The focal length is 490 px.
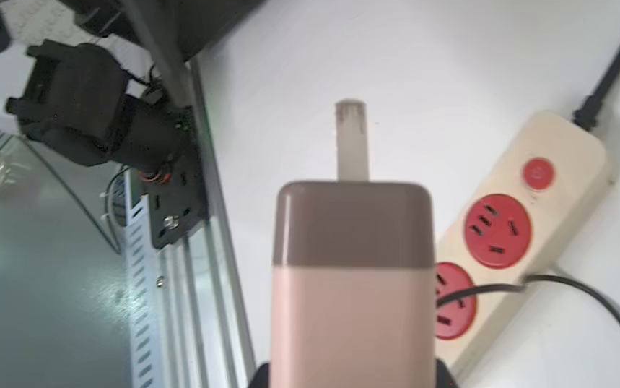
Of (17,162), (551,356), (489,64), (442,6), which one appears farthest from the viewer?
(17,162)

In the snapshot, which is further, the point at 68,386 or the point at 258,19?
the point at 68,386

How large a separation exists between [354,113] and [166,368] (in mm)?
407

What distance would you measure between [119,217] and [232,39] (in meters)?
0.22

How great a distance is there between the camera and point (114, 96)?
43.9cm

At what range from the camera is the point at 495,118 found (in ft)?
1.00

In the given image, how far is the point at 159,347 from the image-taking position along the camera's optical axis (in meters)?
0.46

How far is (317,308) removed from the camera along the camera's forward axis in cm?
8.2

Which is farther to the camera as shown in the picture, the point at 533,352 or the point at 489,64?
the point at 489,64

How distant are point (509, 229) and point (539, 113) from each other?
6.2 cm

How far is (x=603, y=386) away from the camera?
0.797 ft

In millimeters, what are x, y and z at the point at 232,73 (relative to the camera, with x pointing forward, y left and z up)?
(507, 81, 121)

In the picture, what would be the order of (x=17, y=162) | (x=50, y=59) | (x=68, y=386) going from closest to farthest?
(x=50, y=59) → (x=68, y=386) → (x=17, y=162)

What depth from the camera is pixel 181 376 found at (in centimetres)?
43.6

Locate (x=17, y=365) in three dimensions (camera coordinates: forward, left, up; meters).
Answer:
(0.623, 0.334, -0.176)

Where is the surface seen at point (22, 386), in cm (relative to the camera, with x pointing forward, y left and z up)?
(60.2, 31.6, -19.1)

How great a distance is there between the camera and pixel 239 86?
1.614 ft

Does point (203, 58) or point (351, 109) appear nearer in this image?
point (351, 109)

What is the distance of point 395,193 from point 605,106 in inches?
9.63

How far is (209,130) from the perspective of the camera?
1.655 ft

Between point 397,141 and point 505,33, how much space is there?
104mm

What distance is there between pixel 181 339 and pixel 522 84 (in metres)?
0.34

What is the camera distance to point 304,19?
0.45 metres
